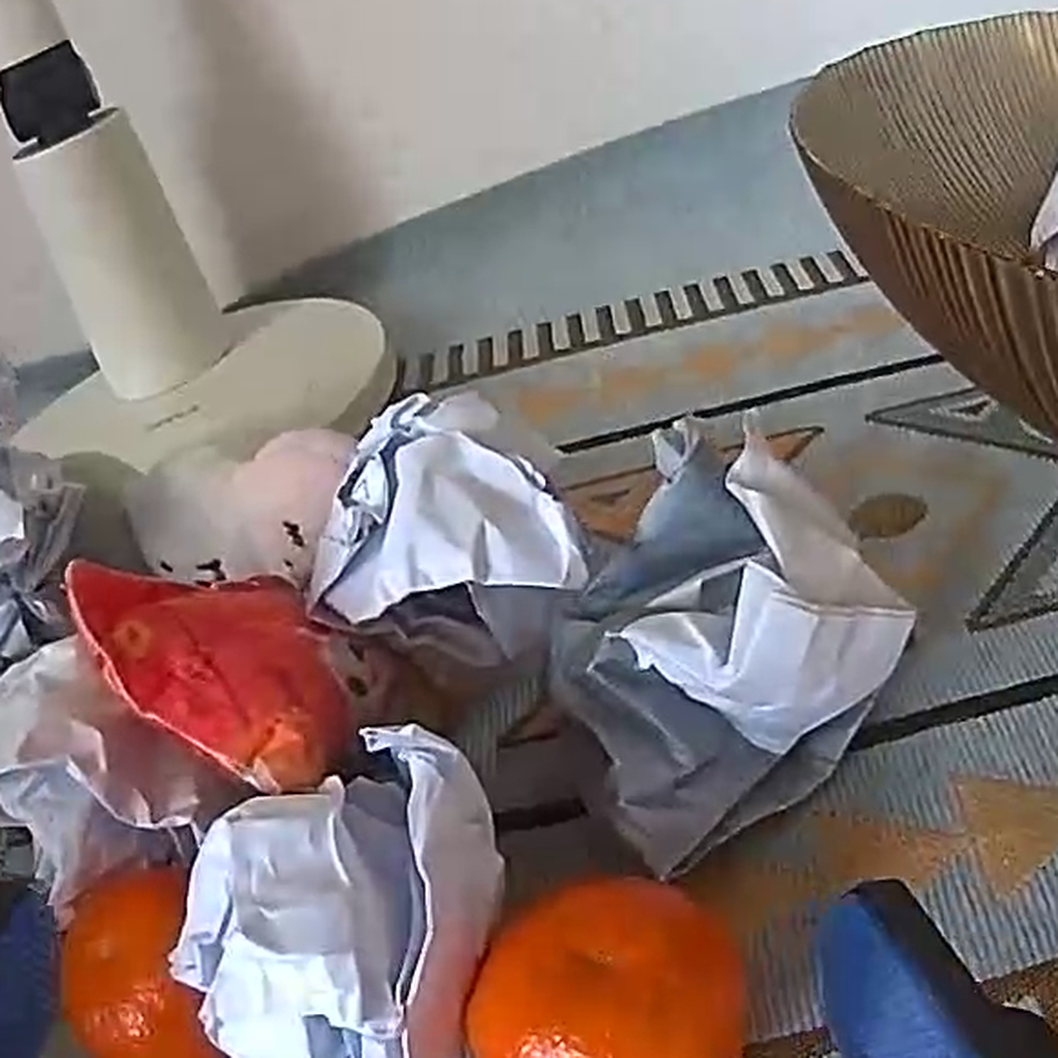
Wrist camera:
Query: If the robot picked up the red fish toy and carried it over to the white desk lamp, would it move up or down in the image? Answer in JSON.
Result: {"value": "up"}
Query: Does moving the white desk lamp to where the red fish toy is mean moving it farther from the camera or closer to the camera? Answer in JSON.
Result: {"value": "closer"}
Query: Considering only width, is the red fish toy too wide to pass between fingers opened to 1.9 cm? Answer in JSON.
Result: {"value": true}
